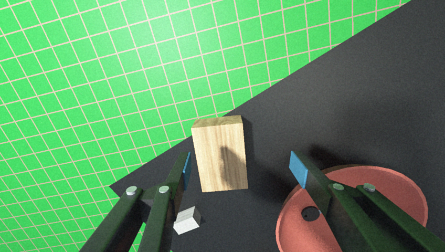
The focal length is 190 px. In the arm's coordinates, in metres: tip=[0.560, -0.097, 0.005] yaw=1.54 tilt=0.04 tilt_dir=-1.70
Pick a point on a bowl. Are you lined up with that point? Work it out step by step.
Bowl: pixel (318, 229)
Where the gripper would land: (236, 131)
Gap right in the picture ≈ 0.115 m
Gap up in the picture ≈ -0.150 m
Picture right, in the arm's axes = (cos(yaw), sin(yaw)) = (cos(1.54), sin(1.54)) = (0.031, 1.000)
Picture up, in the arm's axes = (-sin(yaw), cos(yaw)) = (-1.000, 0.031)
Move = gap right * picture right + gap up * picture up = 0.115 * (0.031, 1.000) + (-0.150) * (-1.000, 0.031) = (0.154, 0.110) m
Goal = tip + move = (0.560, -0.097) + (0.154, 0.110) = (0.714, 0.013) m
Length of the move = sqrt(0.154^2 + 0.110^2) = 0.189 m
Lined up (within 0.02 m)? 0.189 >= 0.02, so no
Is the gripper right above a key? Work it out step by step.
Key: pixel (310, 213)
Where the gripper would land: (236, 131)
Gap right in the picture ≈ 0.099 m
Gap up in the picture ≈ -0.121 m
Picture right, in the arm's axes = (cos(yaw), sin(yaw)) = (cos(1.54), sin(1.54)) = (0.031, 1.000)
Picture up, in the arm's axes = (-sin(yaw), cos(yaw)) = (-1.000, 0.031)
Move = gap right * picture right + gap up * picture up = 0.099 * (0.031, 1.000) + (-0.121) * (-1.000, 0.031) = (0.124, 0.095) m
Goal = tip + move = (0.560, -0.097) + (0.124, 0.095) = (0.684, -0.002) m
Length of the move = sqrt(0.124^2 + 0.095^2) = 0.156 m
Lined up (within 0.02 m)? 0.156 >= 0.02, so no
